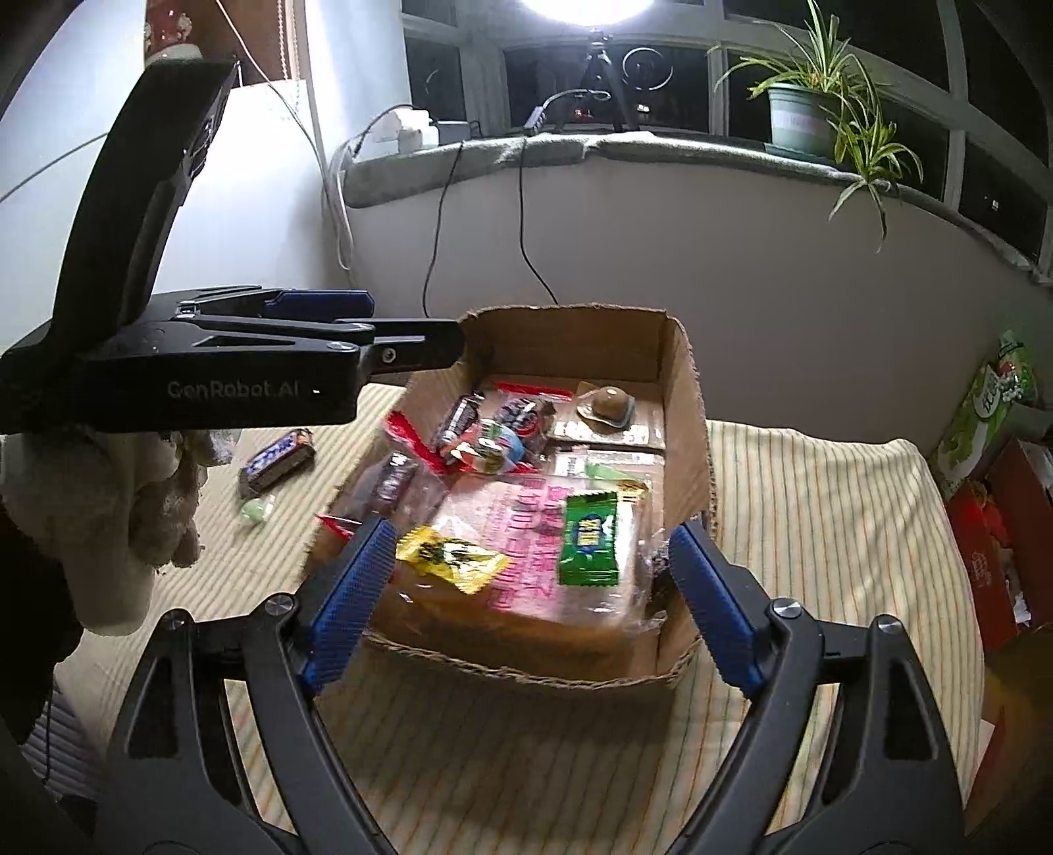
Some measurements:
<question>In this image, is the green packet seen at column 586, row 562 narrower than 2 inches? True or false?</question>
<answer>true</answer>
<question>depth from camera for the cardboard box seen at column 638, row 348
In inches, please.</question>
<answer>12.3</answer>
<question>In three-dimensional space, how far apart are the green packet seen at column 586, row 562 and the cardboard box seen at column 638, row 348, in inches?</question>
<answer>8.0</answer>
